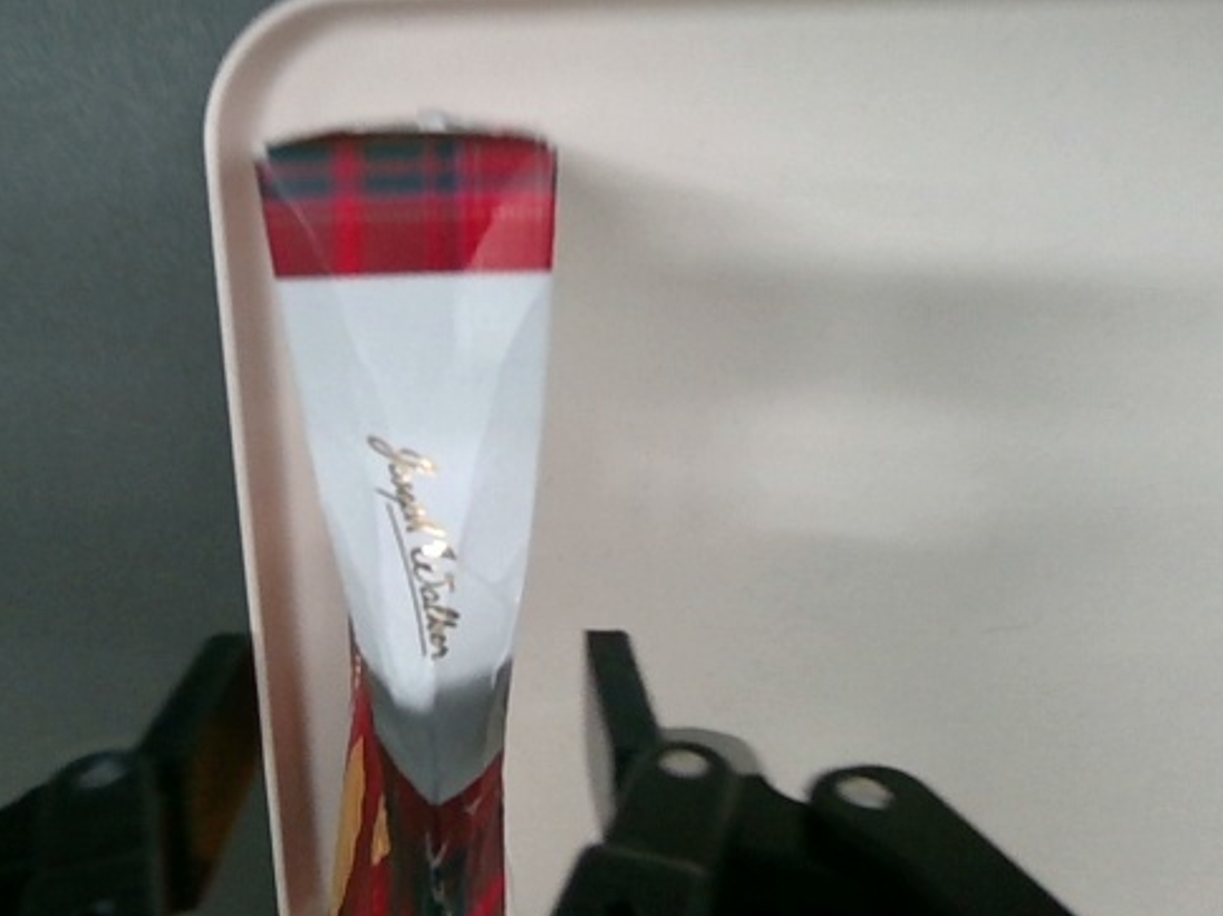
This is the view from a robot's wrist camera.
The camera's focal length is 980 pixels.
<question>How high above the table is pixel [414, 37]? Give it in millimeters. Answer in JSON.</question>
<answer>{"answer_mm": 0}</answer>
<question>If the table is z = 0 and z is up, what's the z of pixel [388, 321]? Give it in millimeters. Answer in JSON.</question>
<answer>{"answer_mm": 101}</answer>
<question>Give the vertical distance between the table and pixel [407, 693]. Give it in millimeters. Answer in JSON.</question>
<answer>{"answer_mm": 104}</answer>
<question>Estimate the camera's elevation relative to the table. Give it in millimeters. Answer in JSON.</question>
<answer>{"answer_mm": 233}</answer>
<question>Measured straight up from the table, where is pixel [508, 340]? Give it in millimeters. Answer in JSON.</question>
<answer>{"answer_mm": 101}</answer>
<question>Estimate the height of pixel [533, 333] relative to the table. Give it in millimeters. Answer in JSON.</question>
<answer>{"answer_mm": 99}</answer>
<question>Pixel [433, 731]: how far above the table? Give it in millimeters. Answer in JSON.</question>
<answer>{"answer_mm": 104}</answer>
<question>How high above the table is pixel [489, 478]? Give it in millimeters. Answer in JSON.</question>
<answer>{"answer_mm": 102}</answer>
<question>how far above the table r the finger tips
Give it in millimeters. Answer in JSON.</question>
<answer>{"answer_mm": 82}</answer>
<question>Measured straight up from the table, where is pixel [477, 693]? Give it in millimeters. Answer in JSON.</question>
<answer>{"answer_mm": 103}</answer>
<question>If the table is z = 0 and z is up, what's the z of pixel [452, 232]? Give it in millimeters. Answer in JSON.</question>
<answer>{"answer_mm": 100}</answer>
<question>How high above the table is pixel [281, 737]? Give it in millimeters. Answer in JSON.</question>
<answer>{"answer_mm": 0}</answer>
